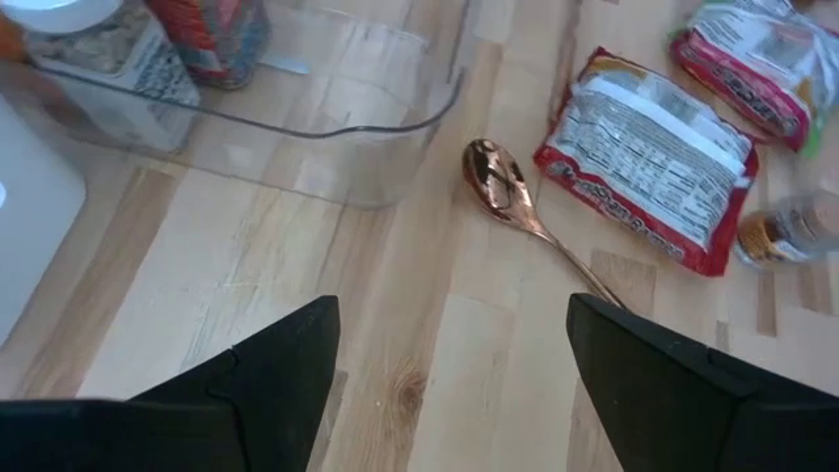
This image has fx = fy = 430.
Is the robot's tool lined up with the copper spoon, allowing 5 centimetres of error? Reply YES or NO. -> YES
